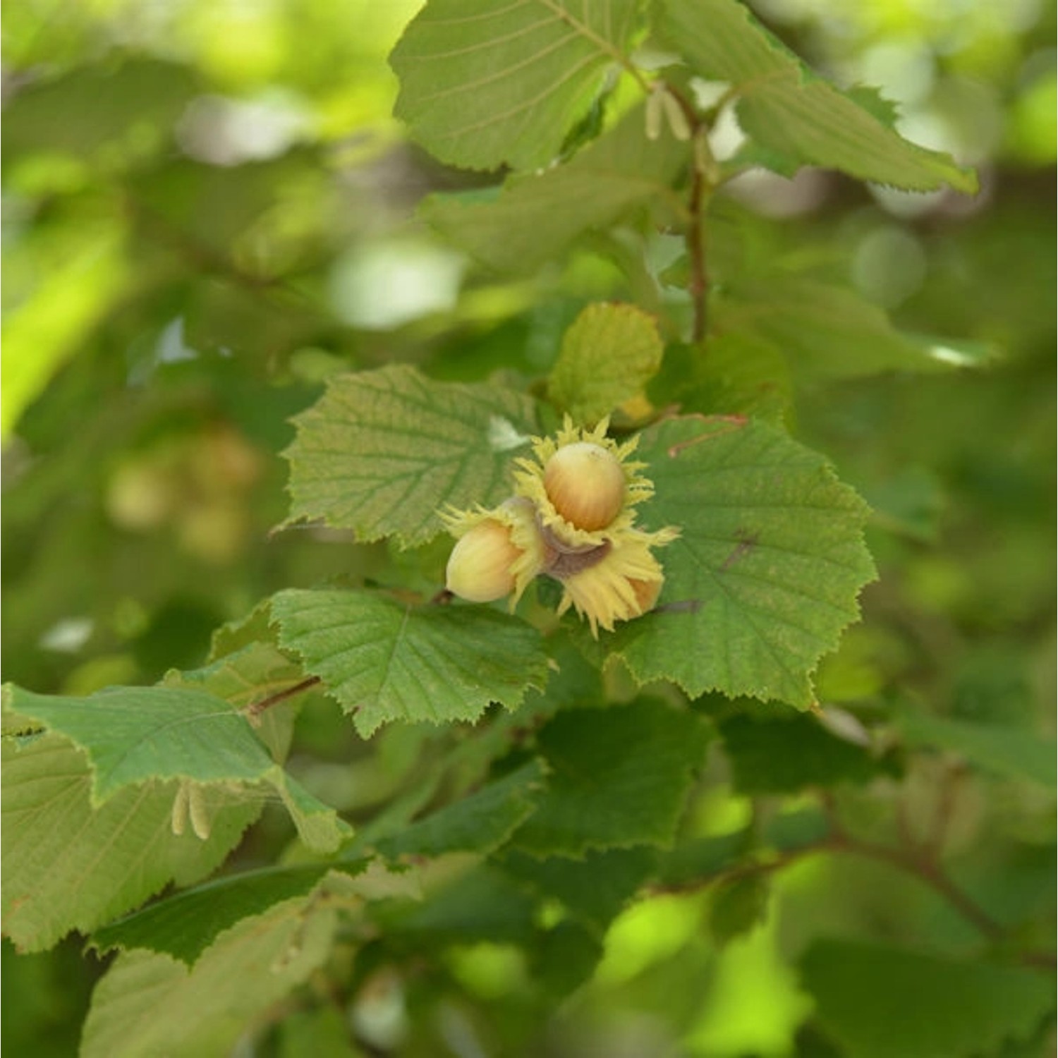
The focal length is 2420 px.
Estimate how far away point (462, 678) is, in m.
0.481
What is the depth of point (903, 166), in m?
0.534
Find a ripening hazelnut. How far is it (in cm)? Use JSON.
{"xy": [585, 484], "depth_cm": 48.0}
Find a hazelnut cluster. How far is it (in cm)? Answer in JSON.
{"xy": [565, 531], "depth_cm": 48.1}
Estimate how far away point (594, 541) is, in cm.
48.1
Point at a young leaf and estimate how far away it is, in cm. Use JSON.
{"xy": [745, 561], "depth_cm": 49.1}
